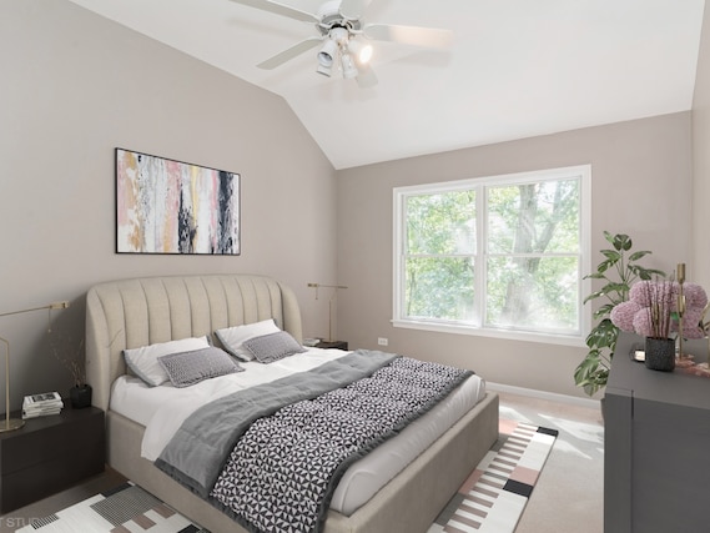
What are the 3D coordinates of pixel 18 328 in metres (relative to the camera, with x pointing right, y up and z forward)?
(-2.27, -0.42, 2.73)

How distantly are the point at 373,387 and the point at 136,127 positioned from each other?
9.24ft

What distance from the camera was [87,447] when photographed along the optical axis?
2539 mm

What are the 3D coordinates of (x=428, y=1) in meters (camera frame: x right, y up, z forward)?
(0.52, 1.87, 2.84)

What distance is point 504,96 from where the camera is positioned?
12.2ft

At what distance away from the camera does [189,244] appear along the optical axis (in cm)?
371

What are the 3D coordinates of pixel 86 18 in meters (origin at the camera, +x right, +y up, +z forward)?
(-1.99, 1.85, 3.01)

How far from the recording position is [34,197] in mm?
2774

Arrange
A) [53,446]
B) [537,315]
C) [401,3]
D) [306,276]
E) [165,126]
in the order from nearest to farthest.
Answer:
1. [53,446]
2. [401,3]
3. [165,126]
4. [537,315]
5. [306,276]

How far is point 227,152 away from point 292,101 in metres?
1.11

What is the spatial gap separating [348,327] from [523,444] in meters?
2.77

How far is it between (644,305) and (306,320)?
12.8 ft

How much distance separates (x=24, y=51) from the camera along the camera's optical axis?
2.72 metres

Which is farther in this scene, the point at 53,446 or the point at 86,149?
the point at 86,149

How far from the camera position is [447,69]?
142 inches

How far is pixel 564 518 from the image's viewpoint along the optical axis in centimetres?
223

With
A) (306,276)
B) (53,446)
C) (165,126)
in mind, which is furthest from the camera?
(306,276)

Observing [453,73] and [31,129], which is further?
[453,73]

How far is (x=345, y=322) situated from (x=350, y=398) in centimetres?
303

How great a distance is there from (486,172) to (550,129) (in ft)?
2.43

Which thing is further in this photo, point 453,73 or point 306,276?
point 306,276

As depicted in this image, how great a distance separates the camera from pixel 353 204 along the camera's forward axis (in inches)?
211

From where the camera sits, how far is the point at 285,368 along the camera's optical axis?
10.4 ft
